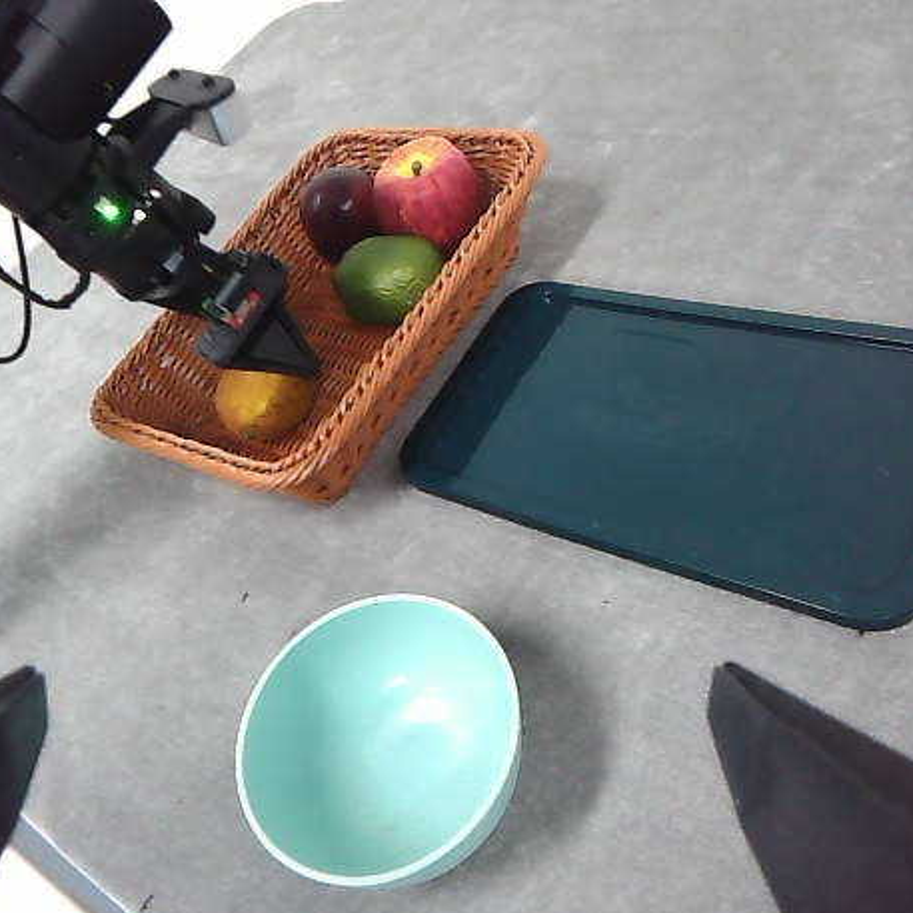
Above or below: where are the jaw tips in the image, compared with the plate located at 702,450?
Below.
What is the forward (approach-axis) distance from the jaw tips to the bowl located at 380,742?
22.8 centimetres.
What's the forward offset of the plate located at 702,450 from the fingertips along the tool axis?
31.4 centimetres.
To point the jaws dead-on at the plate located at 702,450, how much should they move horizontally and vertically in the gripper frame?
Right by 15.9 centimetres, down by 7.7 centimetres.
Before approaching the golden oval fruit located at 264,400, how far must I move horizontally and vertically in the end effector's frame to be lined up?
Left by 6.7 centimetres, down by 7.8 centimetres.
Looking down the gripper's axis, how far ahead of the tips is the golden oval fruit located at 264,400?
40.8 centimetres.
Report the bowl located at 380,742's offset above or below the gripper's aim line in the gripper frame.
Down by 18.4 centimetres.
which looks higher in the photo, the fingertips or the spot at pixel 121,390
The spot at pixel 121,390.
